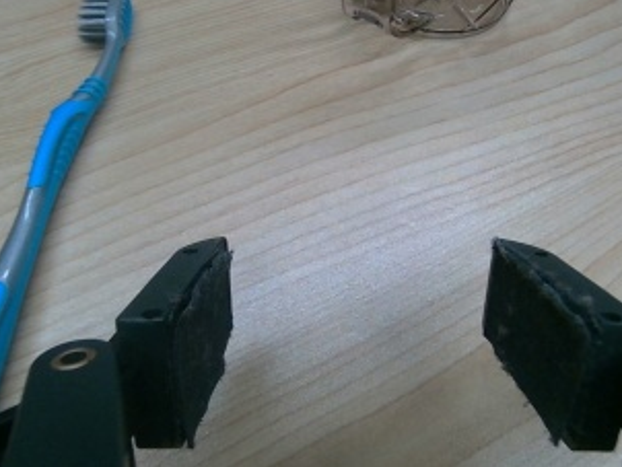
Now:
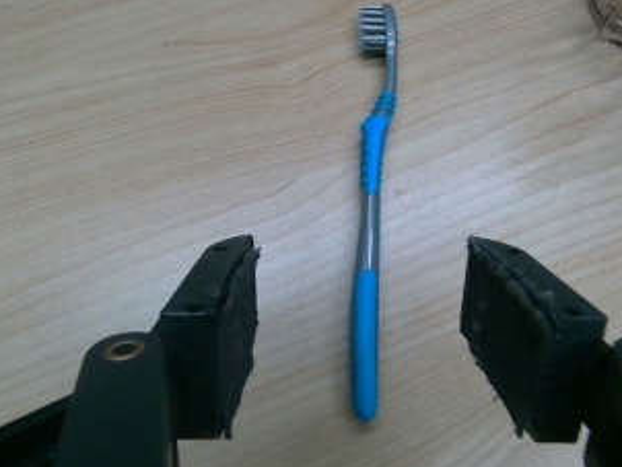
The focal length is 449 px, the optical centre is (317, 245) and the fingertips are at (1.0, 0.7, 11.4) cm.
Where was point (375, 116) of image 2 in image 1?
[71, 101]
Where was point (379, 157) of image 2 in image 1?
[57, 145]
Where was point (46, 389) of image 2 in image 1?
out of view
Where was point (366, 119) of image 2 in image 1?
[59, 105]
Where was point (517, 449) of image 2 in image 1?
out of view
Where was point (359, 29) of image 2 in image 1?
[78, 15]
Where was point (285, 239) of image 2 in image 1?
out of view
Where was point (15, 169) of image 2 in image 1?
out of view
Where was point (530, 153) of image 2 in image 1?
[267, 136]
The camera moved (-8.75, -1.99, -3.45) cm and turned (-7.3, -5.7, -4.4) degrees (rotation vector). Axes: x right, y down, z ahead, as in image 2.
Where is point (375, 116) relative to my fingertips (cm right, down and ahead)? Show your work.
In image 1: (71, 101)
Lens distortion: small
Without the rotation = (71, 101) rotated by (7.3, 5.7, 4.4) degrees = (129, 26)
Parallax in x = 129 - 375 = -246 px
Pixels from centre = 129 - 317 = -188 px
Depth = (focal length · move right - pixels from centre · move ahead) / parallax = (449 · (-8.75) - (-188) · (-3.45)) / (-246) = (-3928.75 - 648.6) / (-246) = -4577.35 / (-246) = 18.6 cm
Right of the camera = (x - centre x) · depth / focal length = (375 - 317) · 18.6 / 449 = 2.4 cm
Down from the camera = (y - centre y) · depth / focal length = (116 - 245) · 18.6 / 449 = -5.3 cm
Offset = (right, down, depth) - fingertips = (2.4, -5.3, 18.6) - (1.0, 0.7, 11.4) = (1.4, -6.0, 7.2) cm
Between the fingers? no
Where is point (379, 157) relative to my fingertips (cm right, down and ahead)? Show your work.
In image 1: (57, 145)
Lens distortion: small
Without the rotation = (57, 145) rotated by (7.3, 5.7, 4.4) degrees = (115, 72)
Parallax in x = 115 - 379 = -264 px
Pixels from centre = 115 - 317 = -202 px
Depth = (focal length · move right - pixels from centre · move ahead) / parallax = (449 · (-8.75) - (-202) · (-3.45)) / (-264) = (-3928.75 - 696.9) / (-264) = -4625.65 / (-264) = 17.5 cm
Right of the camera = (x - centre x) · depth / focal length = (379 - 317) · 17.5 / 449 = 2.4 cm
Down from the camera = (y - centre y) · depth / focal length = (157 - 245) · 17.5 / 449 = -3.4 cm
Offset = (right, down, depth) - fingertips = (2.4, -3.4, 17.5) - (1.0, 0.7, 11.4) = (1.4, -4.1, 6.1) cm
Between the fingers? no
